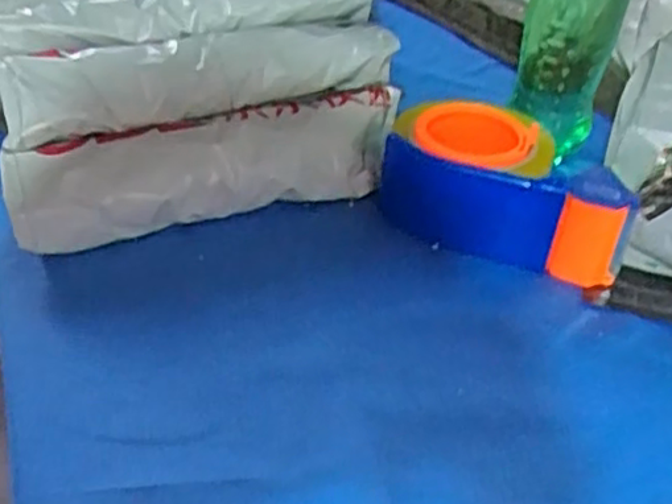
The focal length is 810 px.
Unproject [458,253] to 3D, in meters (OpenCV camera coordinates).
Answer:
(0.076, 0.001, 0.507)

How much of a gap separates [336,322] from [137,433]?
0.417ft

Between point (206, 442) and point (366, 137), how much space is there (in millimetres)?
244

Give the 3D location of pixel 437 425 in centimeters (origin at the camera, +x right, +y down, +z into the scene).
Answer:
(5.0, 8.6, 40.2)

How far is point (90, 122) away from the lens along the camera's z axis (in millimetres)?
480

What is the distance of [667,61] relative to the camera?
66.3 cm

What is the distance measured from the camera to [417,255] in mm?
505

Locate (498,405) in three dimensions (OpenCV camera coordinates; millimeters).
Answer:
(82, 78, 411)

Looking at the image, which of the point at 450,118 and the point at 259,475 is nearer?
the point at 259,475

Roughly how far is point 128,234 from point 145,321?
0.069 metres

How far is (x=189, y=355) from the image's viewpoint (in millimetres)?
429

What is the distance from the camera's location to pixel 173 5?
0.531 meters

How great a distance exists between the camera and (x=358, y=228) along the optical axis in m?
0.526

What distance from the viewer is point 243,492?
365mm

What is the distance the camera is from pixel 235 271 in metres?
0.489

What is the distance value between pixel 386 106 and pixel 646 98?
0.716 feet

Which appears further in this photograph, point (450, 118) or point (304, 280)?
point (450, 118)

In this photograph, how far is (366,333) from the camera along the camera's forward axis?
0.449m

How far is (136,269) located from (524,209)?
0.232 m

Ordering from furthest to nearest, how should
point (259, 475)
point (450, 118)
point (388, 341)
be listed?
1. point (450, 118)
2. point (388, 341)
3. point (259, 475)

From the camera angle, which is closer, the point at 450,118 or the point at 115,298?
the point at 115,298

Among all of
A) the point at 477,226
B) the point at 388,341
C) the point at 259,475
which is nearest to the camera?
the point at 259,475

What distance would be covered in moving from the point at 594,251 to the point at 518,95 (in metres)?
0.148
